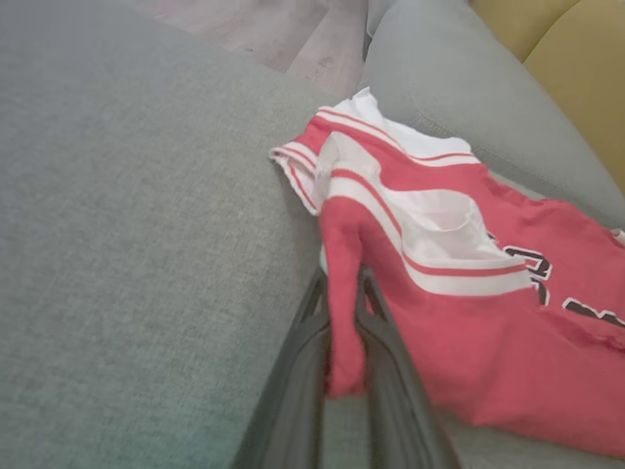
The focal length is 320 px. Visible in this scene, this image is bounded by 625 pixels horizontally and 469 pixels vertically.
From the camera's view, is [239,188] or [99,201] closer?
[99,201]

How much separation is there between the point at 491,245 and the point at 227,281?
0.448 feet

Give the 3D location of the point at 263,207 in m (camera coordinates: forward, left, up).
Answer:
(0.177, 0.026, 0.015)

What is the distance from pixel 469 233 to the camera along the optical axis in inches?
6.27

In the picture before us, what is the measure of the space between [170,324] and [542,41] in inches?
65.58

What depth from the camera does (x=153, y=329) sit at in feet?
0.40

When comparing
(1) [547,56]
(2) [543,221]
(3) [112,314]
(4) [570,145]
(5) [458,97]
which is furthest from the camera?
(1) [547,56]

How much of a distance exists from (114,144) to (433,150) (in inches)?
9.58

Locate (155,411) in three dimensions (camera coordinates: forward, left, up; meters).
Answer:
(0.107, 0.053, -0.059)

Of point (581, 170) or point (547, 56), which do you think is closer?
point (581, 170)

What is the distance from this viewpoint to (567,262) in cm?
23.6

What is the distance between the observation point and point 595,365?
166 millimetres

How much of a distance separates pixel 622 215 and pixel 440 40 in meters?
0.55

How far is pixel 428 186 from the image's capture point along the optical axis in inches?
9.51

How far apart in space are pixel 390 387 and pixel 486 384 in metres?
0.10

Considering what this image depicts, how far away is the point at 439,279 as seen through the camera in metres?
0.15

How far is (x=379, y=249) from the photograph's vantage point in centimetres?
10.6

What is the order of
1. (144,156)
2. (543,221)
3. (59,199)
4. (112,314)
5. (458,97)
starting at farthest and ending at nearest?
(458,97), (543,221), (144,156), (59,199), (112,314)

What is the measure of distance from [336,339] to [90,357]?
0.09m

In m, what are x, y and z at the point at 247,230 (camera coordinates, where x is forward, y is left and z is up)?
(0.163, 0.032, 0.002)

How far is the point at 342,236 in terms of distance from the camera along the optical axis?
9.5cm

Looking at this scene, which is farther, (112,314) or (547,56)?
(547,56)

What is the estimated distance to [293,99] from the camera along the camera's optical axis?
27.6cm
